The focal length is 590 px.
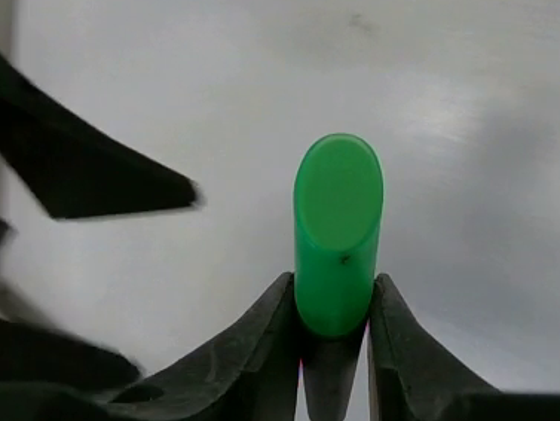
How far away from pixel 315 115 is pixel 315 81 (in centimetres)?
2.5

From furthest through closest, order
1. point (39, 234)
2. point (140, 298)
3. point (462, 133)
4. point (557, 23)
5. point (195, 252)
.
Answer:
point (39, 234)
point (140, 298)
point (195, 252)
point (462, 133)
point (557, 23)

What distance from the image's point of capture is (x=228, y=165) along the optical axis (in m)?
0.50

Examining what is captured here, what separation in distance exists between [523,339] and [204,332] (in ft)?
0.96

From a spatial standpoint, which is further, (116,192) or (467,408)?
(116,192)

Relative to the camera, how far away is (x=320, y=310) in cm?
11.6

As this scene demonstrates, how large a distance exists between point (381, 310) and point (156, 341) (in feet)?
1.65

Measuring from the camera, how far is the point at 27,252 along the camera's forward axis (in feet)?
2.49

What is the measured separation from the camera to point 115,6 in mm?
603

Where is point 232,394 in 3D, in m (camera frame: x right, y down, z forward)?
(-0.006, 0.024, 0.076)

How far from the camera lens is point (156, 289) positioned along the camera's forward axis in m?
0.58

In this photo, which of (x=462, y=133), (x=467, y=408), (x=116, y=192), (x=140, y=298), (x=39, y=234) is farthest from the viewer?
(x=39, y=234)

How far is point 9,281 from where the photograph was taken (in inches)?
31.47

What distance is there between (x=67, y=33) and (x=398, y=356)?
66.4cm

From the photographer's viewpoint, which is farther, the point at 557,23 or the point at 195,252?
the point at 195,252

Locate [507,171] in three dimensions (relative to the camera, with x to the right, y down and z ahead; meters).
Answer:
(0.134, -0.023, 0.331)

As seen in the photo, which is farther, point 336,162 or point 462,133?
point 462,133

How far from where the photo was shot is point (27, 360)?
0.625 feet

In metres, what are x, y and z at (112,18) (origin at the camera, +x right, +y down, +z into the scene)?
(-0.166, -0.192, 0.608)

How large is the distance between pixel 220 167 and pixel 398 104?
7.13 inches

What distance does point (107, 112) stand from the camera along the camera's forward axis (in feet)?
2.03

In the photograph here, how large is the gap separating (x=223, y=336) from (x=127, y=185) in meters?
0.17

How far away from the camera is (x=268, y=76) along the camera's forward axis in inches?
18.18
